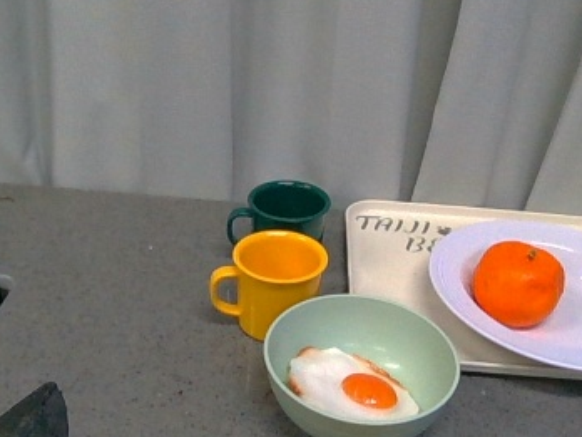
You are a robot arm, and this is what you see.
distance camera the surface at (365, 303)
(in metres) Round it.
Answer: It's about 0.51 metres away.
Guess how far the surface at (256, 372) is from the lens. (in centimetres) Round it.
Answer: The depth is 52 centimetres.
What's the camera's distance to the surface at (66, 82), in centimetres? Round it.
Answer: Estimated at 72 centimetres.
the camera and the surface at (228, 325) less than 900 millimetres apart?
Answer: yes
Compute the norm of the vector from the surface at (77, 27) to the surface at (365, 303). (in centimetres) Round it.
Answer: Looks like 42 centimetres.
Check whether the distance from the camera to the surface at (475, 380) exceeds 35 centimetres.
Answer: yes
